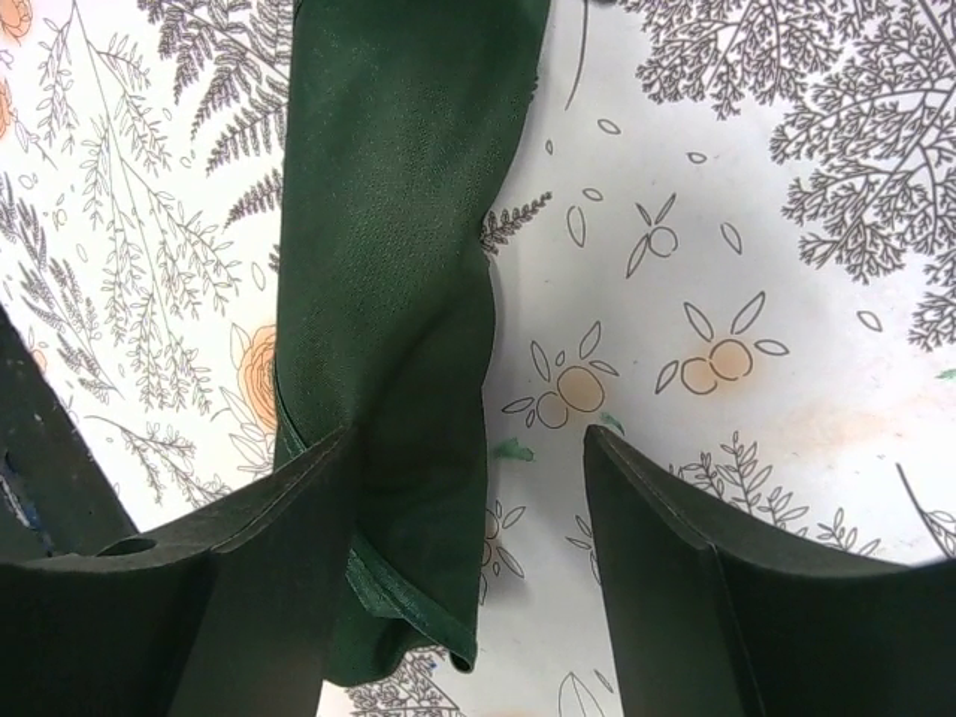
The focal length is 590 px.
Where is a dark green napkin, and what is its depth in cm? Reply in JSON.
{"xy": [413, 88], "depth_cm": 13.5}
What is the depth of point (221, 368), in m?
0.20
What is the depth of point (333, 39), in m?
0.14
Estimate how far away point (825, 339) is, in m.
0.13
